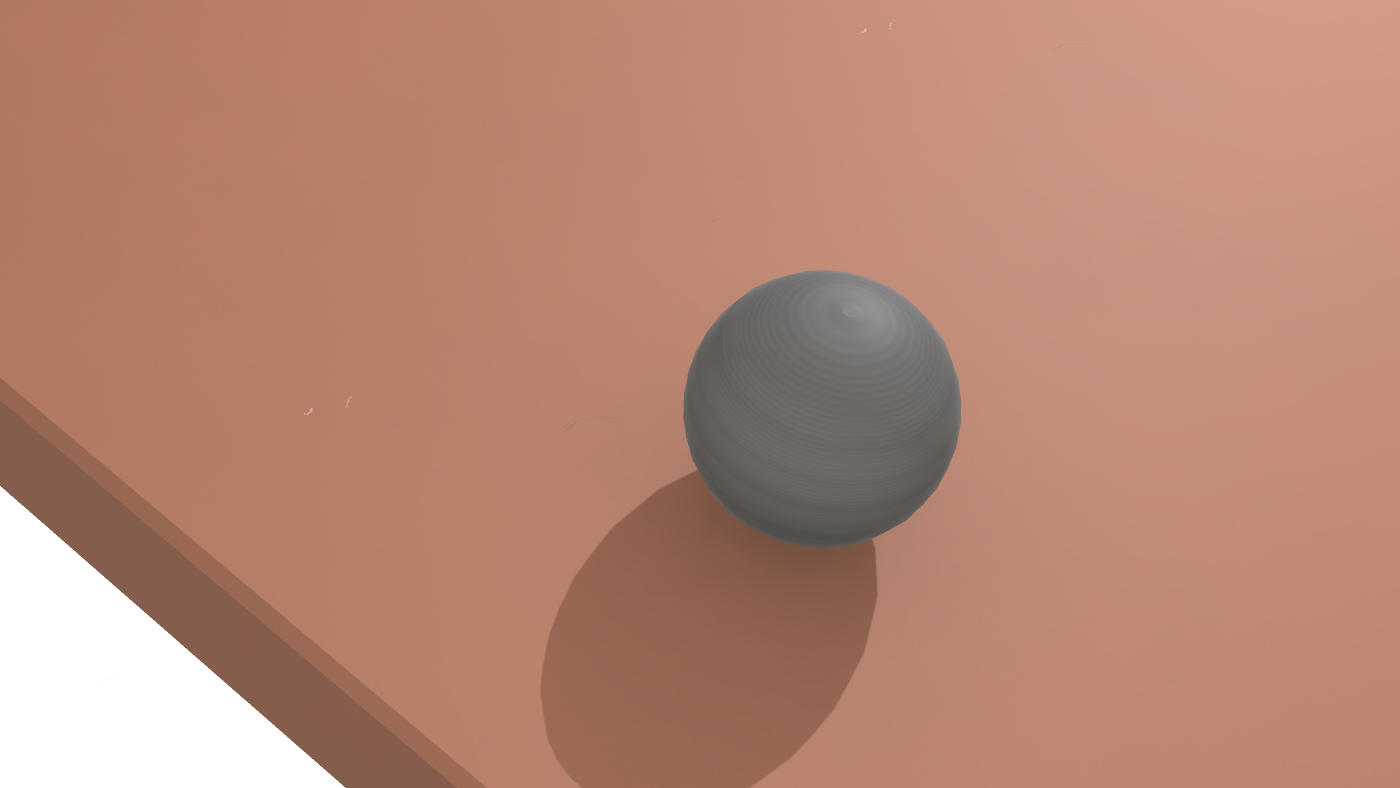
[INFO] depth to the ball at (822, 409): 26.9 centimeters
[INFO] pixel (919, 463) to the ball at (822, 409) straight line: 1.8 centimeters
[INFO] depth reading for pixel (953, 427): 28.1 centimeters
[INFO] camera range to pixel (1251, 591): 30.7 centimeters
[INFO] pixel (797, 510) to pixel (1026, 164) straight line: 12.7 centimeters
[INFO] pixel (837, 360) depth estimate: 27.0 centimeters
[INFO] depth offset pixel (1026, 164) relative to pixel (880, 475): 10.1 centimeters
[INFO] pixel (797, 510) distance from lens: 27.6 centimeters
